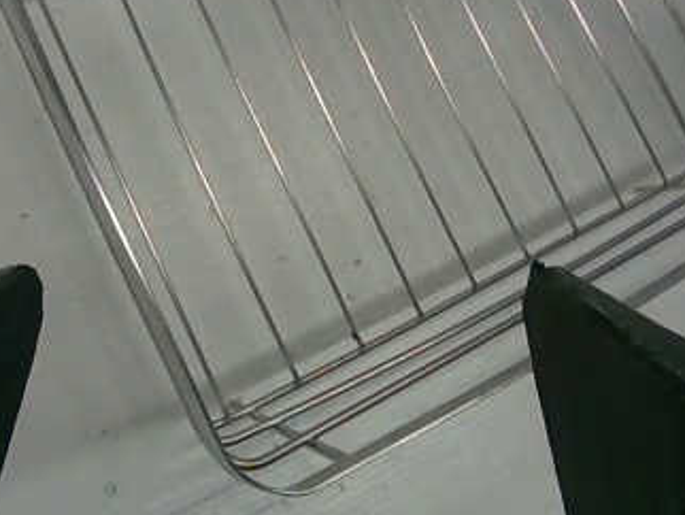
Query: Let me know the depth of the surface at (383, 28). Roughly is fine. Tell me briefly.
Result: About 39 cm.
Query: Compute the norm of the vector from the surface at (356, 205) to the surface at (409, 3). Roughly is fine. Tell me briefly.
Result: Straight line: 11 cm.
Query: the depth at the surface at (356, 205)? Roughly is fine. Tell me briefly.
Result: 37 cm, roughly.
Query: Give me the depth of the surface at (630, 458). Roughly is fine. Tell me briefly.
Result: Looks like 11 cm.
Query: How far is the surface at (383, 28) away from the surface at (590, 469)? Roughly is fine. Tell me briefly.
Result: Approximately 30 cm.
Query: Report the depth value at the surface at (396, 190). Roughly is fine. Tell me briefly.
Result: Roughly 38 cm.
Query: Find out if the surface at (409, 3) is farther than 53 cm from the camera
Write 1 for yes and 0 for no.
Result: 0
